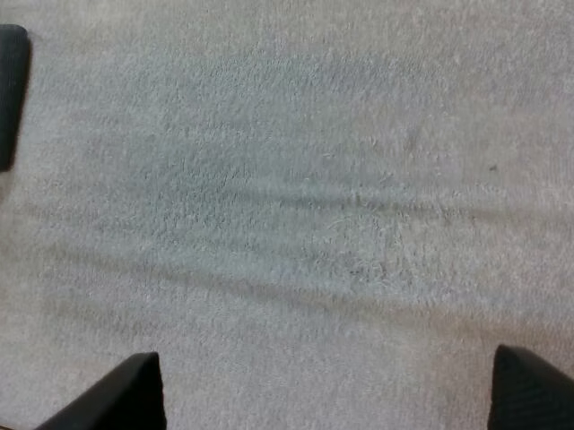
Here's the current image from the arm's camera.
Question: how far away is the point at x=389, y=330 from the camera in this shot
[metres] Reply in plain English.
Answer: Relative to the camera, the point at x=389, y=330 sits at a depth of 0.368 m.

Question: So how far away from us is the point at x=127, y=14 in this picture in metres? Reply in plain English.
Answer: The point at x=127, y=14 sits 0.530 m from the camera.

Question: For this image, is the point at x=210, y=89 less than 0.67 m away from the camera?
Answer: yes

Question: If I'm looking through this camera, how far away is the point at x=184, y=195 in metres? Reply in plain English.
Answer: The camera depth at the point at x=184, y=195 is 0.456 m.

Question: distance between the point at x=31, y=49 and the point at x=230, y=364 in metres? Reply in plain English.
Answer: Measured point to point, the point at x=31, y=49 and the point at x=230, y=364 are 0.398 m apart.

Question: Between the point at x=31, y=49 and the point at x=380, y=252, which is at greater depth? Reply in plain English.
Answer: Between the point at x=31, y=49 and the point at x=380, y=252, the greater distance from the camera belongs to the point at x=31, y=49.

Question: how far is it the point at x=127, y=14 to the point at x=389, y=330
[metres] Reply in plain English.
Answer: The estimated distance from the point at x=389, y=330 to the point at x=127, y=14 is 0.389 m.

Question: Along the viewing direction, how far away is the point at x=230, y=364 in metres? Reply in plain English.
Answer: The z-distance from the camera to the point at x=230, y=364 is 0.406 m.

